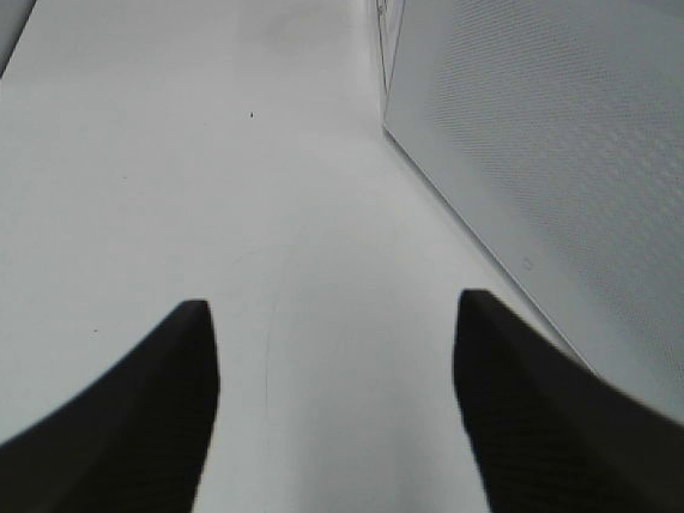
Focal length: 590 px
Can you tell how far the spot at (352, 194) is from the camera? 47.9 cm
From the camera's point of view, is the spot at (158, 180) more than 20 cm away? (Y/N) Y
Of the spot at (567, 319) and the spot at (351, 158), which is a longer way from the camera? the spot at (351, 158)
